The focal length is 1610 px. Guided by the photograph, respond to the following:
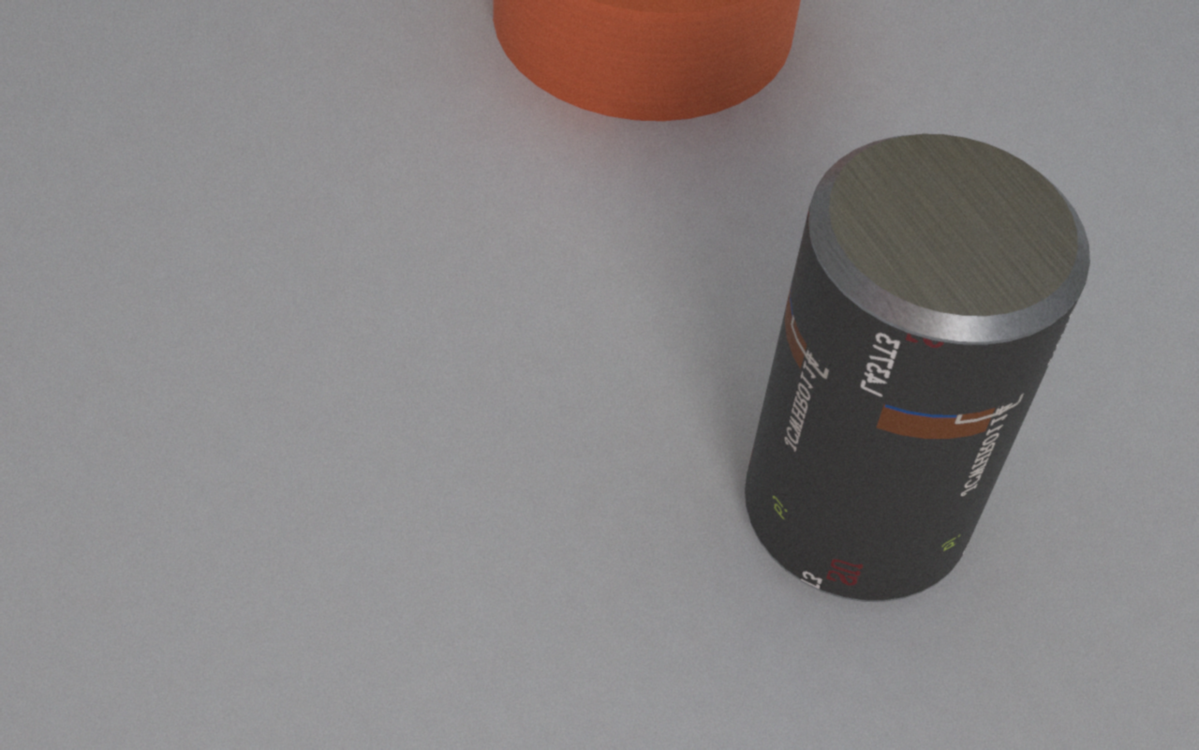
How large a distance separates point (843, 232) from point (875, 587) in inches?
4.59

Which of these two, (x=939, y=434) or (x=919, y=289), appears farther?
(x=939, y=434)

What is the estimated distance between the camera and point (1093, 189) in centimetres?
55.8

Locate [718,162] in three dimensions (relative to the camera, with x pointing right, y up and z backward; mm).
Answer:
(41, 73, -555)

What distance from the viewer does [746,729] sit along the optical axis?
1.394ft

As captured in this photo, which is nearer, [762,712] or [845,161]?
[845,161]

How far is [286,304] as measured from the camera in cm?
50.5

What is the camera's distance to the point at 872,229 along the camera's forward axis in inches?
14.60

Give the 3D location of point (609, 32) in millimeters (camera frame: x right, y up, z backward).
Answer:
(3, 114, -537)

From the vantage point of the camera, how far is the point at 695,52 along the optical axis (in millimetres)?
544

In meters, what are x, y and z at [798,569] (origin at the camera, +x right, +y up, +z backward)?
(0.055, -0.054, -0.446)

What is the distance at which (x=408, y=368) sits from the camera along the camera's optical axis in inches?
19.37

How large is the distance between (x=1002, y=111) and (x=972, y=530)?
200mm

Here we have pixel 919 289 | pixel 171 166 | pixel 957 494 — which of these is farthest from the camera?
pixel 171 166

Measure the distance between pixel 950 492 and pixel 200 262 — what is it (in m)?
0.249

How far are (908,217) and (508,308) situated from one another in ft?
0.555

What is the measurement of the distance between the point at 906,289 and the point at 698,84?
215 mm

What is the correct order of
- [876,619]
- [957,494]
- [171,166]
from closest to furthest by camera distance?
[957,494] → [876,619] → [171,166]

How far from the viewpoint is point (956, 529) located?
1.401ft

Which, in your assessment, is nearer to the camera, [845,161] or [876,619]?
[845,161]

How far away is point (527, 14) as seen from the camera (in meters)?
0.554

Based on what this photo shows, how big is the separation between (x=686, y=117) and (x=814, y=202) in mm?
195

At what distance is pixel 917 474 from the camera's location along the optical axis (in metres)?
0.398
